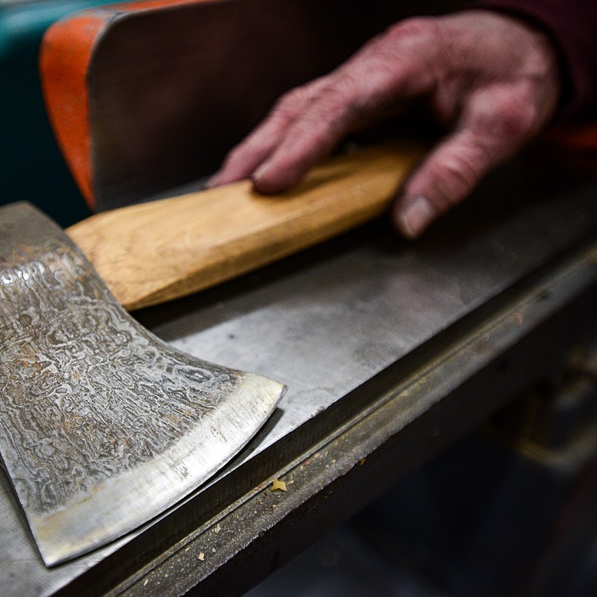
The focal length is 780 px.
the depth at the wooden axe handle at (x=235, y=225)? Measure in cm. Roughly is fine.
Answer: 34 cm
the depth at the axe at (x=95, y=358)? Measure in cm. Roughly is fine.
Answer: 28 cm
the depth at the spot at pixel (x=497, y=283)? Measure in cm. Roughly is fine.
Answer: 36 cm
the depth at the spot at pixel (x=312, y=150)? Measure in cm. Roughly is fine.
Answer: 36 cm
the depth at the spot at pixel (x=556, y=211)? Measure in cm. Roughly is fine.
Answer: 41 cm
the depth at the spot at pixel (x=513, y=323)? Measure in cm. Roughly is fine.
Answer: 36 cm
